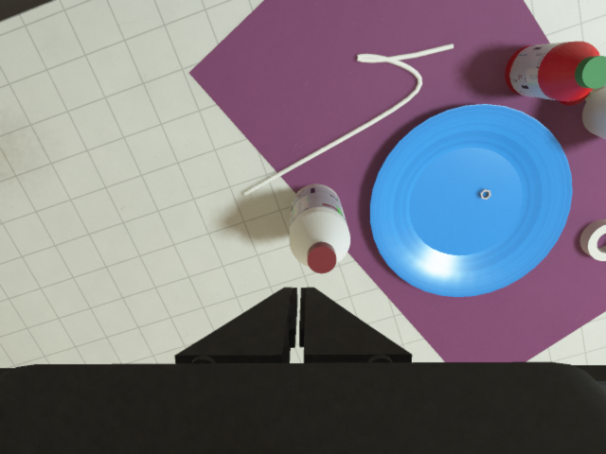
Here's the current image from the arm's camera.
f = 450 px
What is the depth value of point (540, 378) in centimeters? 7.6
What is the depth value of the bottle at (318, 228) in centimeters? 48.5
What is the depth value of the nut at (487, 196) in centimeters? 61.6
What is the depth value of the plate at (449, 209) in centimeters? 62.7
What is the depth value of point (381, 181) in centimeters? 59.5
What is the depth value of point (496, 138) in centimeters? 58.9
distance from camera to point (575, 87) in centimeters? 46.3
